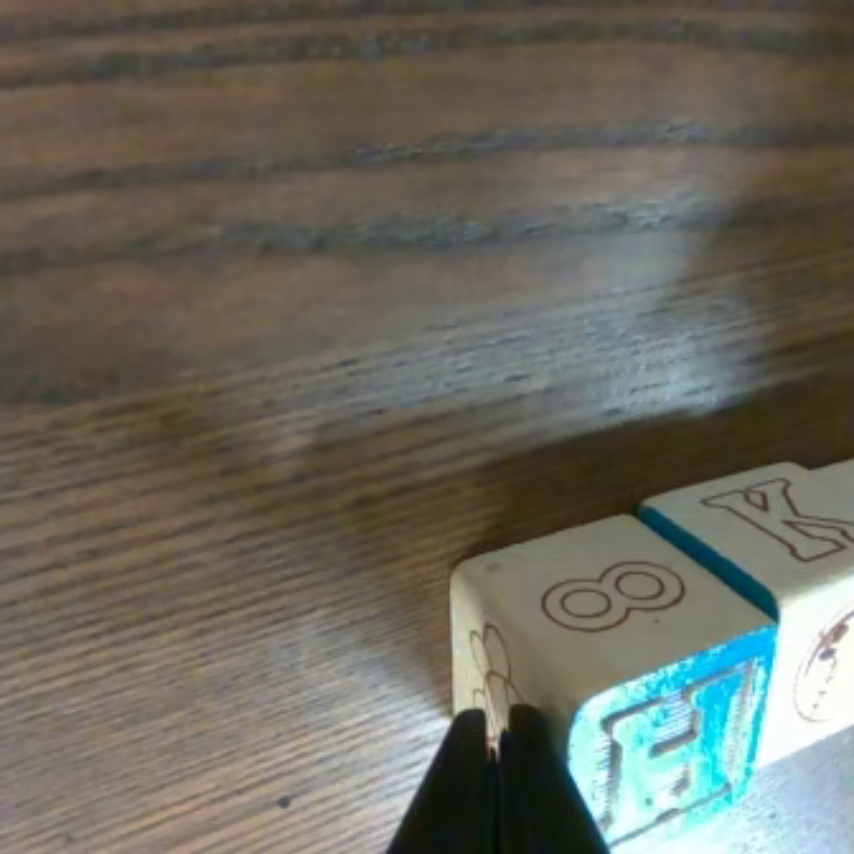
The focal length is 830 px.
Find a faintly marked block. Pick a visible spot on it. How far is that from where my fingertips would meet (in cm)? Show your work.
Where the fingertips would meet: pixel (497, 752), depth ≈ 9.5 cm
Faintly marked block: pixel (608, 636), depth ≈ 9.8 cm
Forward = object depth − fingertip depth = 9.8 − 9.5 = 0.3 cm
Right of the fingertips ≈ 1.3 cm
Down from the fingertips ≈ -1.3 cm
Total distance = √(forward² + right² + down²) = √(0.3² + 1.3² + (-1.3)²) = 1.9 cm
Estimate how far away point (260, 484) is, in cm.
9.4
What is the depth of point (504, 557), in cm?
11.1
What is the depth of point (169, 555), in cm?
9.2
